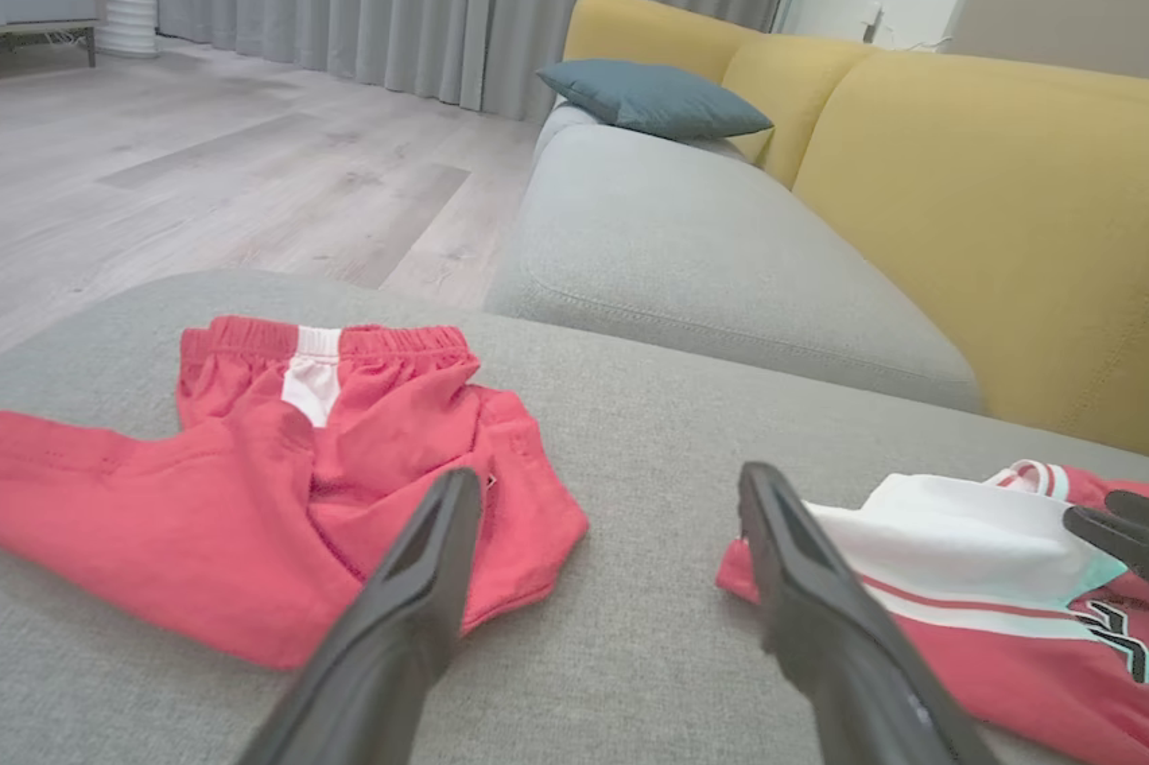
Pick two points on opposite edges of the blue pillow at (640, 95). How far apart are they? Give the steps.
Physical size ≈ 64.5 cm
Endpoints: (540, 70), (771, 128)
Apparent size = √((771 - 540)² + (128 - 70)²) = 238 px
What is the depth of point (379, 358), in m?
0.30
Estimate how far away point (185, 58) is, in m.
2.85
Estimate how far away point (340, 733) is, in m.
0.06
